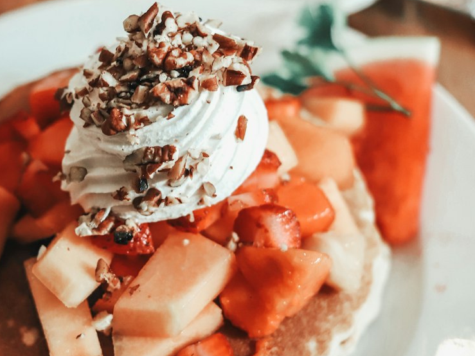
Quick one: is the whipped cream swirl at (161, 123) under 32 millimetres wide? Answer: No
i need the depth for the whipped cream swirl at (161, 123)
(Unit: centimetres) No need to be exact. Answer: Roughly 36 centimetres
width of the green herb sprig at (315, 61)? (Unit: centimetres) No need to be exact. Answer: Roughly 3 centimetres
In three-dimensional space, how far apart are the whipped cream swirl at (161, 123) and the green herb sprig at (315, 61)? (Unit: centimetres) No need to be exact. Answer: Roughly 11 centimetres
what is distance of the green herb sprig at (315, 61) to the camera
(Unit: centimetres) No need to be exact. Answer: Roughly 45 centimetres
